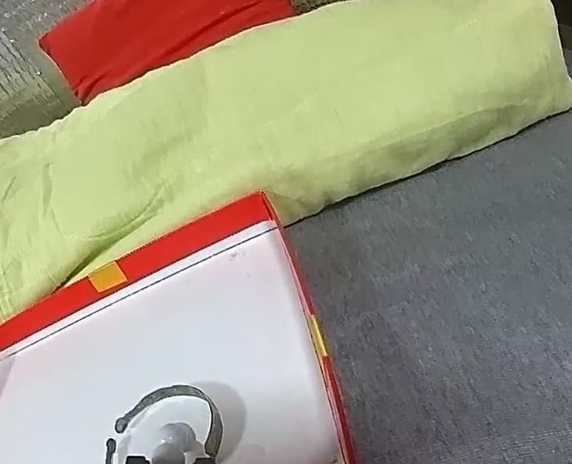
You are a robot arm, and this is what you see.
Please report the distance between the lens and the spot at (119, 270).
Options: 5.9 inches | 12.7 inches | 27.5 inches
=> 12.7 inches
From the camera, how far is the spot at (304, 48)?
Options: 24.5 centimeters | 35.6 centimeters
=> 35.6 centimeters
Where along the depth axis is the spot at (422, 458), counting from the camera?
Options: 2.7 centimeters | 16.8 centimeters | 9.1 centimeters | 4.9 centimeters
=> 16.8 centimeters
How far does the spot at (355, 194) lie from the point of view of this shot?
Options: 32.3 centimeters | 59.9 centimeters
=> 32.3 centimeters
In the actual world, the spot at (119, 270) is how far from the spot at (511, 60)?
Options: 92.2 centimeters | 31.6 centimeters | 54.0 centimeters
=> 31.6 centimeters
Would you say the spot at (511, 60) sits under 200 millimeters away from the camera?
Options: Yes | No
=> No
